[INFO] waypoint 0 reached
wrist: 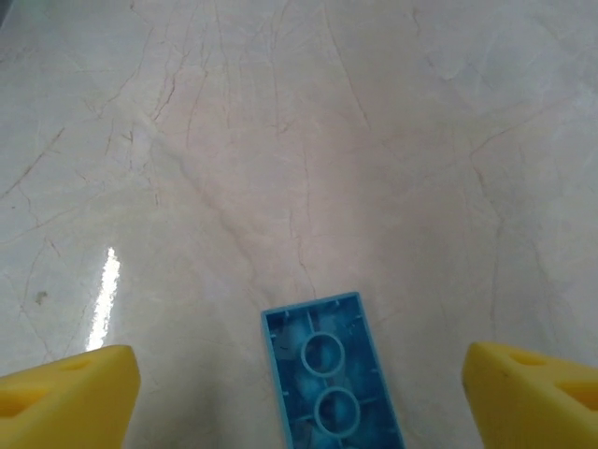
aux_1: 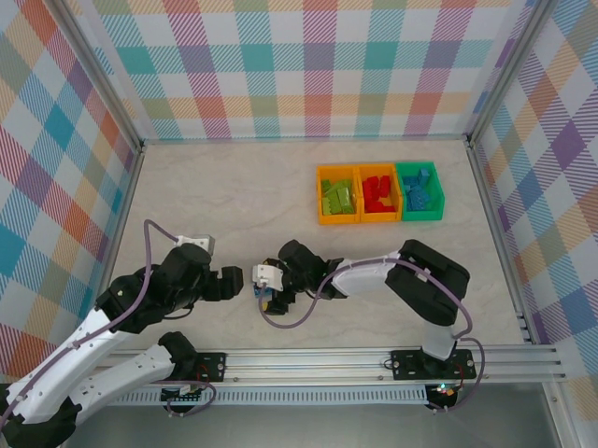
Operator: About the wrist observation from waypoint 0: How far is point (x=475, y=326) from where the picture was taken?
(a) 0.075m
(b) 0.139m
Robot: b
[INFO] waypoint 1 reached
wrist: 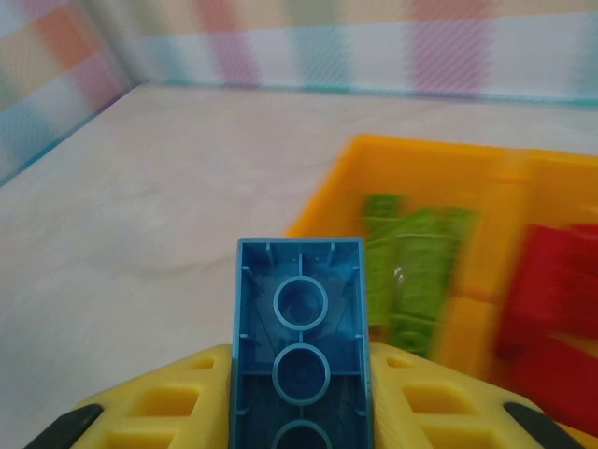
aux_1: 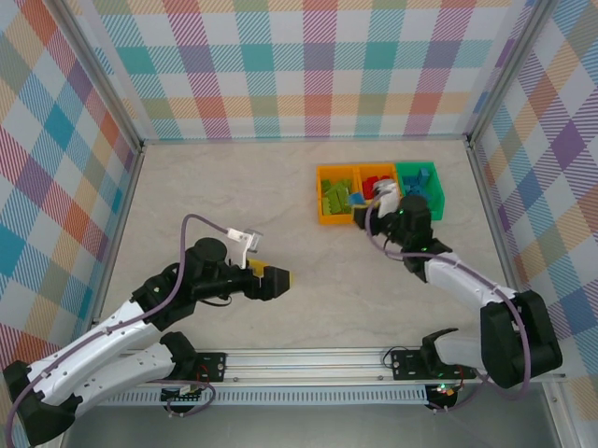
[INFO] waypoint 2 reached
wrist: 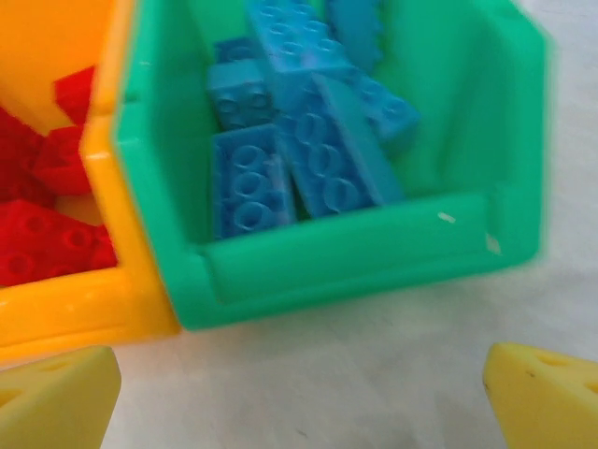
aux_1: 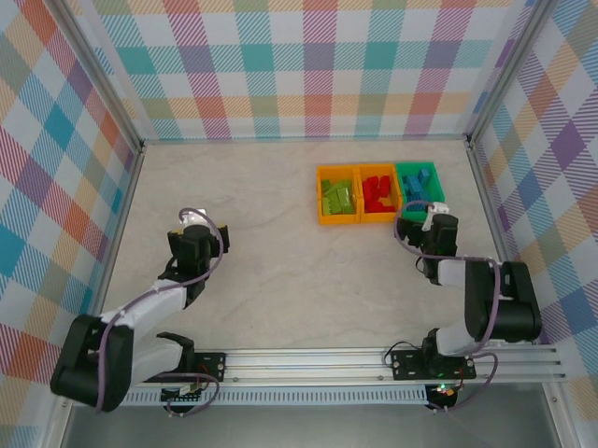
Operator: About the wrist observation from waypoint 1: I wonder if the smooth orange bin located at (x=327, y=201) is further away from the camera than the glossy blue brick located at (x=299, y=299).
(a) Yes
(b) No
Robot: a
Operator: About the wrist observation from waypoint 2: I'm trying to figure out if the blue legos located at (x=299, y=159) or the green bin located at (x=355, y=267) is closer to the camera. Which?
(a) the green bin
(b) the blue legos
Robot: a
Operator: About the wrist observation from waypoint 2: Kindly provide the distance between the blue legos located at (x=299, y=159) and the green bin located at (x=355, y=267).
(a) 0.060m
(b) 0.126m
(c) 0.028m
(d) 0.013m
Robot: a
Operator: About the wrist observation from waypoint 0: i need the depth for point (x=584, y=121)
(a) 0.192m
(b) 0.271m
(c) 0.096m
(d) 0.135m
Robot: a
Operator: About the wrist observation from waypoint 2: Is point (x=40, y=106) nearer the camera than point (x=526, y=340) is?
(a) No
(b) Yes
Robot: a
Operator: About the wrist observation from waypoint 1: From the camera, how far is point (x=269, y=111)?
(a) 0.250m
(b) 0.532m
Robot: b
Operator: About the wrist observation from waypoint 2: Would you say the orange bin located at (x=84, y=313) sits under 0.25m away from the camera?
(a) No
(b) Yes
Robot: b
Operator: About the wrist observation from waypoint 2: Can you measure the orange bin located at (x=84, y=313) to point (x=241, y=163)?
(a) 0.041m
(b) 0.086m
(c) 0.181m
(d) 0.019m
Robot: b
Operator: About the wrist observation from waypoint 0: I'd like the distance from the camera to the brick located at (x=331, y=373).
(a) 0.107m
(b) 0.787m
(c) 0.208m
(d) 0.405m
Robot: a
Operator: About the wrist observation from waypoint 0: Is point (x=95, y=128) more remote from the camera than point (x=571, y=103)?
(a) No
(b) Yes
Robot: a
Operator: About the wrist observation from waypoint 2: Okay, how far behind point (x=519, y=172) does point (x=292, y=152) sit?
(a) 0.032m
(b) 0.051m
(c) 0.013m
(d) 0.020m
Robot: b
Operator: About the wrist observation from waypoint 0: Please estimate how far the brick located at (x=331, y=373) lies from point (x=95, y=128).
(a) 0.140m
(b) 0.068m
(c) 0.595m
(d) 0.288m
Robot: a
